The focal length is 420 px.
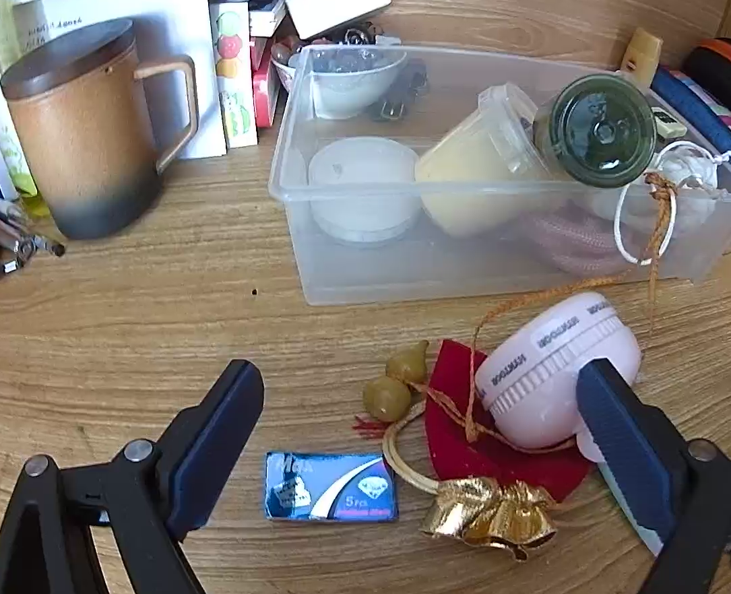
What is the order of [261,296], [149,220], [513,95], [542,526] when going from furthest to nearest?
[149,220] → [261,296] → [513,95] → [542,526]

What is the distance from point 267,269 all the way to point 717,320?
276mm

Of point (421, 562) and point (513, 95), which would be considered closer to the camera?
point (421, 562)

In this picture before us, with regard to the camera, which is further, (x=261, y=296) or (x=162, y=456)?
(x=261, y=296)

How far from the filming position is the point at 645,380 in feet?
0.565

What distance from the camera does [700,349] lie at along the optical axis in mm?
181

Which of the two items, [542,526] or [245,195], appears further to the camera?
[245,195]

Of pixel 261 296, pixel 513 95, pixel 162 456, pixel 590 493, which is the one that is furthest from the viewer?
pixel 261 296

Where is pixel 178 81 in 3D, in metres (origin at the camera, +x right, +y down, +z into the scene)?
(-0.122, -0.128, 0.214)

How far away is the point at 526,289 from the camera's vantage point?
206mm

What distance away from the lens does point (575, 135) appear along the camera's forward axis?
11.8cm

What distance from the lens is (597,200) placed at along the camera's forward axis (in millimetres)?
151

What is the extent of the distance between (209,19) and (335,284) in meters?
0.182

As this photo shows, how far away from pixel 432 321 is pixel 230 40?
216mm

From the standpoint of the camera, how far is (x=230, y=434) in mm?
95

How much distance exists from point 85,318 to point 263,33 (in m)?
0.204

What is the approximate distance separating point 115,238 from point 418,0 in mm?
315

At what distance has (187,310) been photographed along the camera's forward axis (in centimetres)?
19.6

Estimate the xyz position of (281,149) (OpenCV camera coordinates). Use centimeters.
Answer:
(-3.5, -5.8, 15.6)

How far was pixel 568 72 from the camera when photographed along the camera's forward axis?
0.809ft

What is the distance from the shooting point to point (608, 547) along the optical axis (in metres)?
0.125

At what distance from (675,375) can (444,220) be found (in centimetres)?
15.3

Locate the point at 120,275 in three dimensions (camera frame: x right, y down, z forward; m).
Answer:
(-0.141, -0.008, 0.207)
